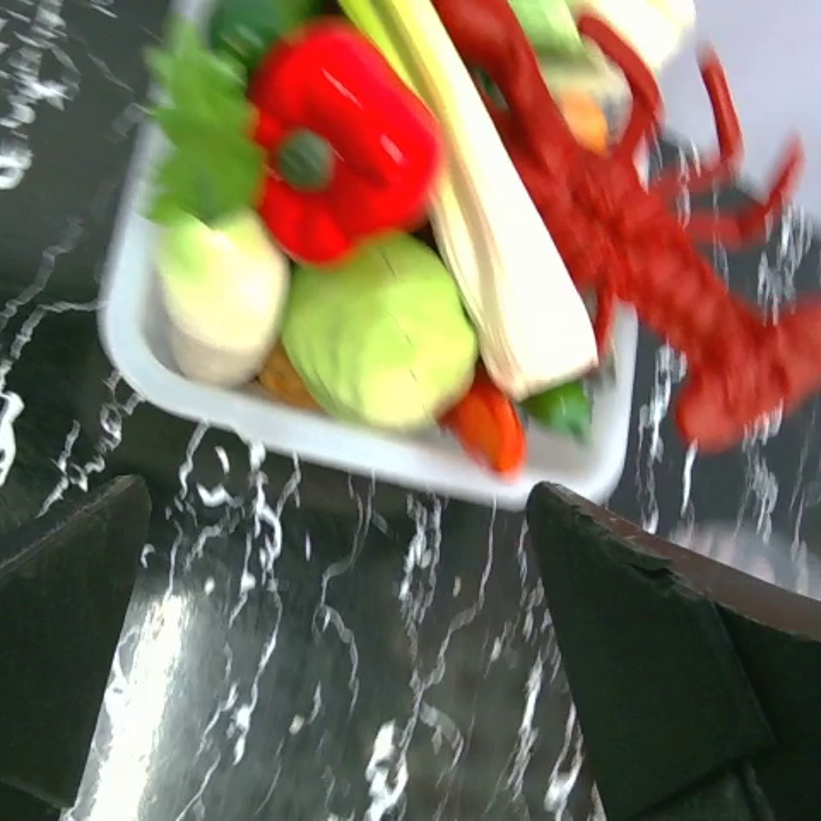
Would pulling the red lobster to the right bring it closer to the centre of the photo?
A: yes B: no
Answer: B
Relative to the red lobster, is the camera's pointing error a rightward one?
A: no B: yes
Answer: A
